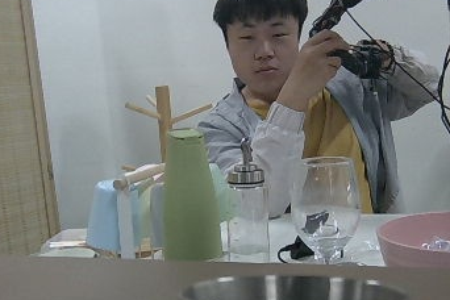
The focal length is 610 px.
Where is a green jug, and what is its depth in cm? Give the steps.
Location: (192, 216)
Edges: (165, 195), (215, 193)
Size in pixels = √((215 − 165)² + (195 − 193)²) = 50 px
True size ≈ 5.8 cm
Depth = focal length × true size ÷ size in pixels = 610 × 5.8 ÷ 50 = 70.8 cm
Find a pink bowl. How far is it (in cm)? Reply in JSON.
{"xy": [400, 249], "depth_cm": 67.5}
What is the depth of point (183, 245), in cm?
70.7
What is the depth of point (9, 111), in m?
1.871
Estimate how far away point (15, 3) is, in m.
1.878
